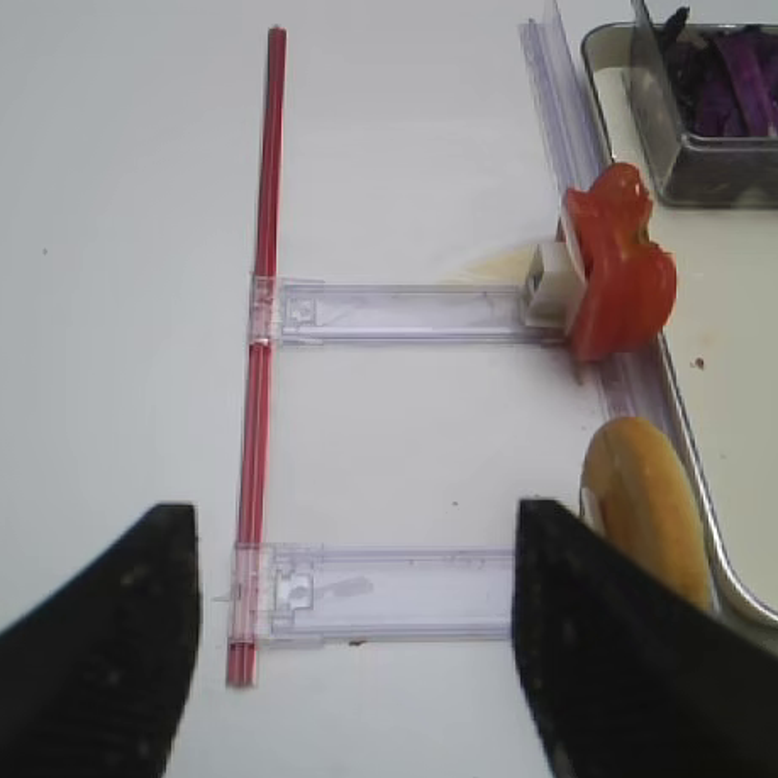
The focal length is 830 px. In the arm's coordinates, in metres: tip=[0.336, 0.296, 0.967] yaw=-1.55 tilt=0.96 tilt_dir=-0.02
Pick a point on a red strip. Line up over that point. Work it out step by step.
Red strip: at (256, 416)
Going straight down, the gripper lands at: (324, 775)
Error right in the picture: about -0.032 m
Error up in the picture: about 0.147 m
Picture right, in the arm's axes = (cos(yaw), sin(yaw)) = (cos(-1.55), sin(-1.55)) = (0.021, -1.000)
Picture up, in the arm's axes = (-sin(yaw), cos(yaw)) = (1.000, 0.021)
Move = error right * picture right + error up * picture up = -0.032 * (0.021, -1.000) + 0.147 * (1.000, 0.021) = (0.146, 0.035) m
Target = tip + move = (0.336, 0.296) + (0.146, 0.035) = (0.482, 0.331) m
Distance to move = sqrt(0.146^2 + 0.035^2) = 0.150 m
Lined up to begin with (within 0.02 m)? 0.150 >= 0.02, so no
